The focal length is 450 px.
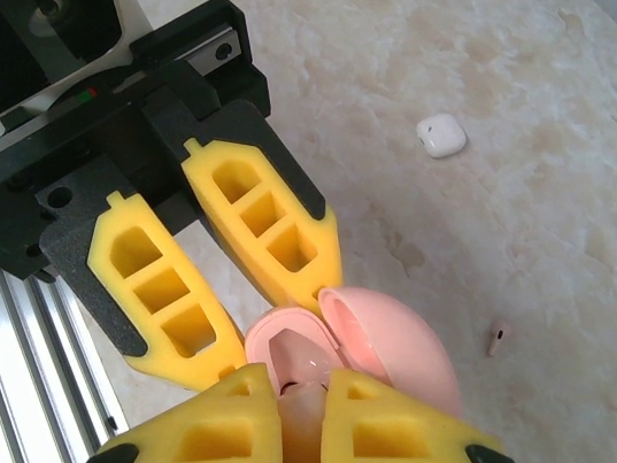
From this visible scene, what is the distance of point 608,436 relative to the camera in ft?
1.265

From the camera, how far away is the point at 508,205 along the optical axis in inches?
18.00

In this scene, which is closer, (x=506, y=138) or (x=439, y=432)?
(x=439, y=432)

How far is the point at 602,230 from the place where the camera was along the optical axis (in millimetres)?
459

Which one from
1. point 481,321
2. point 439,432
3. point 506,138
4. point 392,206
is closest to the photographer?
point 439,432

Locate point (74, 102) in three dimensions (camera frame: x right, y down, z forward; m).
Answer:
(-0.061, -0.034, 0.116)

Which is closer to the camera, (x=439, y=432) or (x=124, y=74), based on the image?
(x=439, y=432)

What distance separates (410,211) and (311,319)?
35.1cm

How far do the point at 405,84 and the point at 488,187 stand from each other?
146mm

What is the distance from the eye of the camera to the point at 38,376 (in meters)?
0.353

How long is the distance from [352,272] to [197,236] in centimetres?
14.5

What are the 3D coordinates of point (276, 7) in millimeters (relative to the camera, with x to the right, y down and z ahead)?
(-38, -262, 521)

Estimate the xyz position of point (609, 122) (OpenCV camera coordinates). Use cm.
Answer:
(34.2, -12.4, 51.2)

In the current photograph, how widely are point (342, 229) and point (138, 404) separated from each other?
0.229 m

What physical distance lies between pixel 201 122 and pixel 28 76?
0.040 metres

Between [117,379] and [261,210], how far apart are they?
30.3cm

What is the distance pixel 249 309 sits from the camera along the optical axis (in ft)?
1.279

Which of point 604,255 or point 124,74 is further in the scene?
point 604,255

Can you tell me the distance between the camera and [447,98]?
499mm

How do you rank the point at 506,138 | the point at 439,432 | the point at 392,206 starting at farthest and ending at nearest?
the point at 506,138 > the point at 392,206 > the point at 439,432

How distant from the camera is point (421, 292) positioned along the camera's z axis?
1.356 ft

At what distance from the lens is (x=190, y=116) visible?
0.380 feet

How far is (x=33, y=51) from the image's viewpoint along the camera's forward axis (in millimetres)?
82
